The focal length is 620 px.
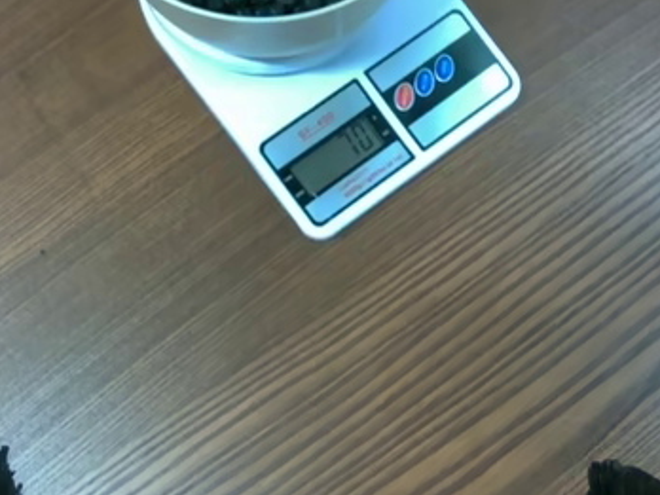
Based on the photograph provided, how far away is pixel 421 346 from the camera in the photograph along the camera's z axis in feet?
1.095

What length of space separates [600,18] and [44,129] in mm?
337

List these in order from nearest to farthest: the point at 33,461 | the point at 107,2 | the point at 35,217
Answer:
1. the point at 33,461
2. the point at 35,217
3. the point at 107,2

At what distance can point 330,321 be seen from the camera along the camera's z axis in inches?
13.19

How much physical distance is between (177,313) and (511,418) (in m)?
0.188

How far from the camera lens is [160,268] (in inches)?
13.30

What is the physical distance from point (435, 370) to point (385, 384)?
0.028 meters

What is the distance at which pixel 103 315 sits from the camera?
1.087 feet

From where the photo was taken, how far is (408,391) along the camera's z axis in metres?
0.328

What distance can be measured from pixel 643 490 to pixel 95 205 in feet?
1.044

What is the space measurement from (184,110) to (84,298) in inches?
4.75

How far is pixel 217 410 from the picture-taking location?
0.323m

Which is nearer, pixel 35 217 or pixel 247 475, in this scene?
pixel 247 475

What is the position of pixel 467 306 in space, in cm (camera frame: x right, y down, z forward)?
(7.5, 3.3, 33.9)

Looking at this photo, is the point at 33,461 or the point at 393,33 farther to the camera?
the point at 393,33

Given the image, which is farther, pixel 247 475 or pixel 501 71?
pixel 501 71

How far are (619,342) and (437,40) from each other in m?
0.195

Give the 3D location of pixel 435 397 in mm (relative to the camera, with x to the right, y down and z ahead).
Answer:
(56, 80, 328)

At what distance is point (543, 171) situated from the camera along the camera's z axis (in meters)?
0.358

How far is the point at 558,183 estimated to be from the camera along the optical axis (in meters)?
0.356

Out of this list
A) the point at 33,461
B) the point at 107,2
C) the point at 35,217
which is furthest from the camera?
the point at 107,2

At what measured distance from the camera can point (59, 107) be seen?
1.169 ft

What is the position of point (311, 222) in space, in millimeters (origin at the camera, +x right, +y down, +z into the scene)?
(-10, -13, 330)
